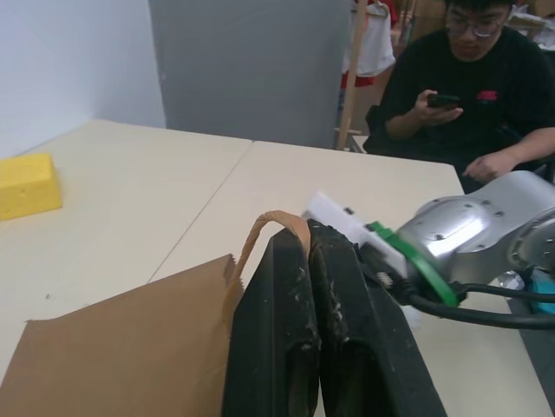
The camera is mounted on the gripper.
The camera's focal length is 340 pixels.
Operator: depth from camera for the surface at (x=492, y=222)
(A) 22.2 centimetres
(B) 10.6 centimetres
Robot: A
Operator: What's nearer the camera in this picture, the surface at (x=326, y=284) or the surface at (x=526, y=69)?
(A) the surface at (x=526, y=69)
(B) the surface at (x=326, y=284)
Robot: B
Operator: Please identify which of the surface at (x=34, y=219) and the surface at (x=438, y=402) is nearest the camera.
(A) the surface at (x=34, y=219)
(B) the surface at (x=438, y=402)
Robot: B
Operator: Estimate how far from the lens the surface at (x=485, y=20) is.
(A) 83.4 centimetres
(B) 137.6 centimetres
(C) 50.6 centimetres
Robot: A
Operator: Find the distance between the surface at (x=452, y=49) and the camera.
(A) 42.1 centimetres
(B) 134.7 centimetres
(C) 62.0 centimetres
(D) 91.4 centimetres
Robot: D
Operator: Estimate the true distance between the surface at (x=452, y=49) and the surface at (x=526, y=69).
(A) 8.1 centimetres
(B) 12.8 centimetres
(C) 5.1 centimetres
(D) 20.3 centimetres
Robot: D
